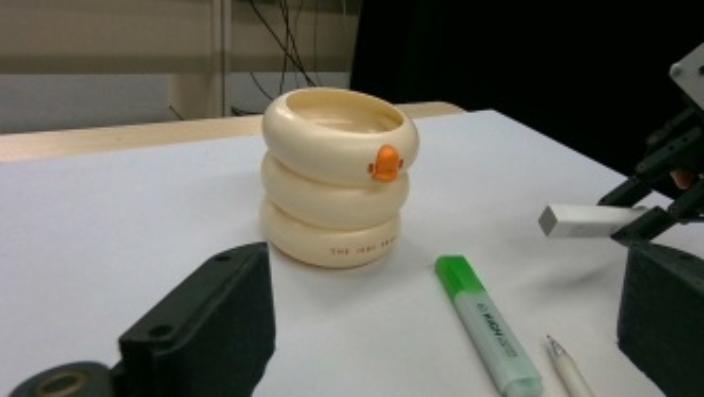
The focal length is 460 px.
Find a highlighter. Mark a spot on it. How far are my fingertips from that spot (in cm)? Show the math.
Where the fingertips would meet: at (450, 264), depth ≈ 11.4 cm
Highlighter: at (516, 376), depth ≈ 25.4 cm
Forward = object depth - fingertip depth = 25.4 - 11.4 = 14.0 cm
Right of the fingertips ≈ 4.8 cm
Down from the fingertips ≈ 7.1 cm
Straight-line distance = √(forward² + right² + down²) = √(14.0² + 4.8² + 7.1²) = 16.4 cm
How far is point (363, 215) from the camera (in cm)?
29.3
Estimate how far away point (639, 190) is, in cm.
35.3
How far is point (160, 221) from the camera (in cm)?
32.4
